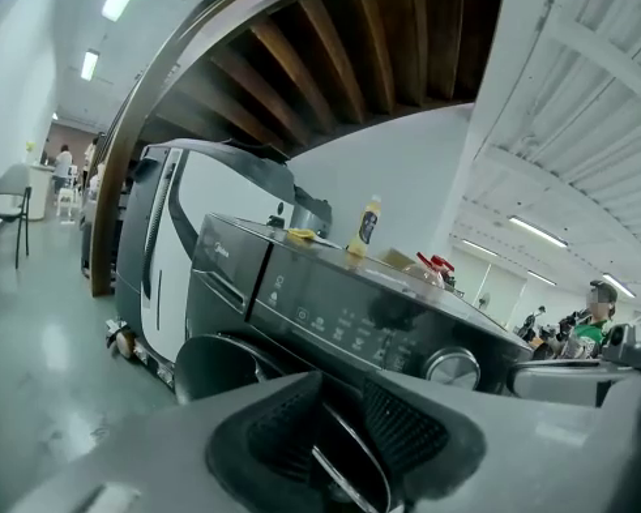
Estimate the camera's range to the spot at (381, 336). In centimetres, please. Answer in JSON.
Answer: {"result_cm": 21}
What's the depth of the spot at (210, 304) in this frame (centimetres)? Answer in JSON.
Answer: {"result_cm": 34}
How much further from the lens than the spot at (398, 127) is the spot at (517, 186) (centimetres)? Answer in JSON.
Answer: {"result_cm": 40}
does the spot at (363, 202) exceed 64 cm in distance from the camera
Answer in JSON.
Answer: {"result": true}
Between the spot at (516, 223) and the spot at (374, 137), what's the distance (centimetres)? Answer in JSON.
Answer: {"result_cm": 304}
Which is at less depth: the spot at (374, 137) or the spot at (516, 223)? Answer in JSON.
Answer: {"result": "spot at (374, 137)"}
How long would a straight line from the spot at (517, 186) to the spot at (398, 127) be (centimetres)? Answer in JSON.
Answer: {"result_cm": 193}
